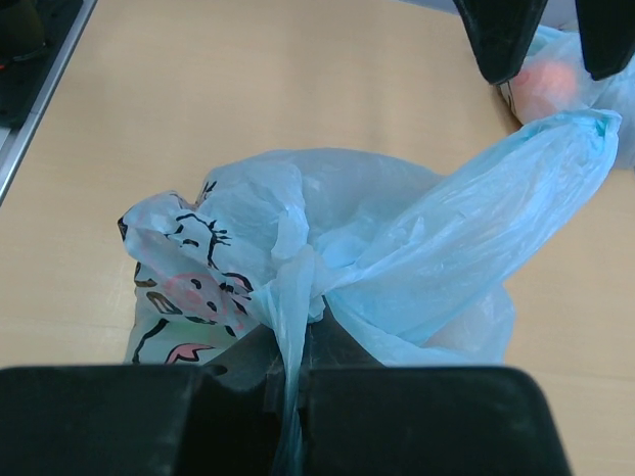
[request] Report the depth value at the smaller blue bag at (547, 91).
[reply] approx. 18.0 inches
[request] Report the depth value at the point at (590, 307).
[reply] approx. 16.5 inches
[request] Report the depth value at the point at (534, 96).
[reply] approx. 18.4 inches
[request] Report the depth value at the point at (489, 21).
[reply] approx. 5.8 inches
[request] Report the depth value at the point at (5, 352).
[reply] approx. 12.1 inches
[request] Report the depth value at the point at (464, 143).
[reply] approx. 19.1 inches
